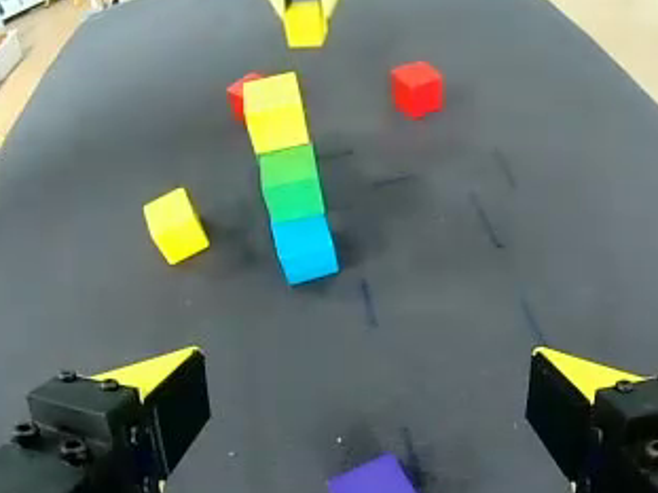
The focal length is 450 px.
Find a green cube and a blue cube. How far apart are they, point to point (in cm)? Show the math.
Green cube: at (293, 193), depth ≈ 22.7 cm
Blue cube: at (307, 250), depth ≈ 23.8 cm
Gap in the image plane ≈ 3.1 cm
Depth gap = 23.8 − 22.7 = 1.1 cm
Distance = √(gap in the image plane² + depth gap²) = √(3.1² + 1.1²) = 3.3 cm
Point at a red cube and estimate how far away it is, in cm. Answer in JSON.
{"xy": [419, 92], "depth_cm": 33.6}
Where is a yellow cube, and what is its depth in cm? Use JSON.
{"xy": [174, 225], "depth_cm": 24.8}
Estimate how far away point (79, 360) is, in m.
0.215
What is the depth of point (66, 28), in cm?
256.1
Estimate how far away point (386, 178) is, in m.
0.306
